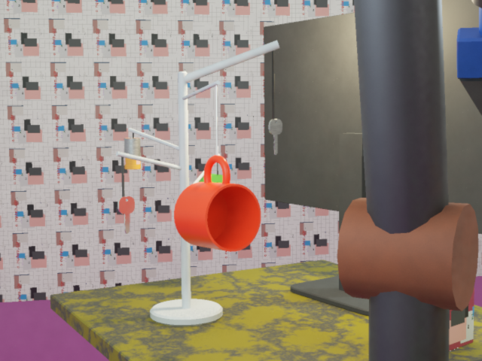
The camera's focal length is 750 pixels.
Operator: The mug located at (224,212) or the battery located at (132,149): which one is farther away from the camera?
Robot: The battery
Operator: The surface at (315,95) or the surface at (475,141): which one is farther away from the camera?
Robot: The surface at (315,95)
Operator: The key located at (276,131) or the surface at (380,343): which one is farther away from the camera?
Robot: The key located at (276,131)
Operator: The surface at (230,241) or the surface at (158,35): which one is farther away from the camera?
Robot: The surface at (158,35)
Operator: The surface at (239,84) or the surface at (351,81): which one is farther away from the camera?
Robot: The surface at (239,84)
